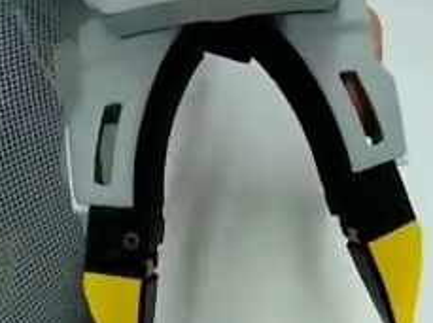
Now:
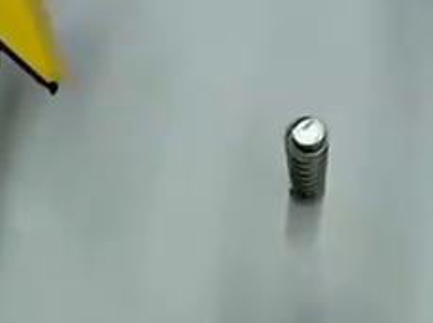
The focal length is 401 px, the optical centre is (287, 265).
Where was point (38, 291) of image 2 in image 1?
[254, 274]
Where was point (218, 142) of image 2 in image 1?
hidden
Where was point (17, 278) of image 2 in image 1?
[230, 262]
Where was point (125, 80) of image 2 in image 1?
hidden
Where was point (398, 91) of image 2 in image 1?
out of view
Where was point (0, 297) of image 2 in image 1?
[209, 276]
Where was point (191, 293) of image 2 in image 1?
hidden
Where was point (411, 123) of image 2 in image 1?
out of view
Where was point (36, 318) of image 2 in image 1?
[251, 295]
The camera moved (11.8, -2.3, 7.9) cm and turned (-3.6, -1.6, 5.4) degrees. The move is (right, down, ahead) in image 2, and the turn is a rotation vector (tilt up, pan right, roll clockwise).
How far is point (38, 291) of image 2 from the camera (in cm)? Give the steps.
Same point in image 1: (254, 274)
Lens distortion: too large to triangulate
Depth ~ 18.4 cm
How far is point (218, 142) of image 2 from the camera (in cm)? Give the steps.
Same point in image 1: hidden, so can't triangulate
Depth ~ 19.4 cm
